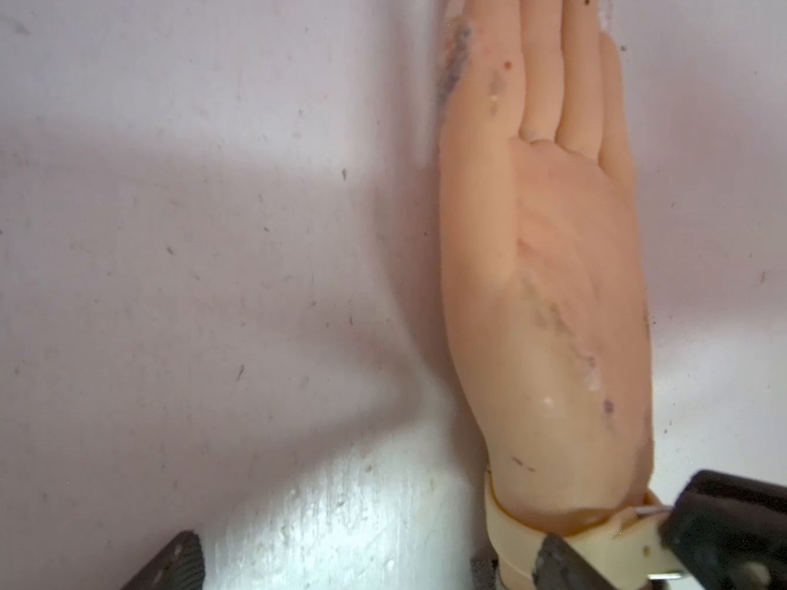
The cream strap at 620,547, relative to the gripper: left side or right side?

right

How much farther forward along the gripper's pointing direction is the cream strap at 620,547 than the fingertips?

1.3 centimeters

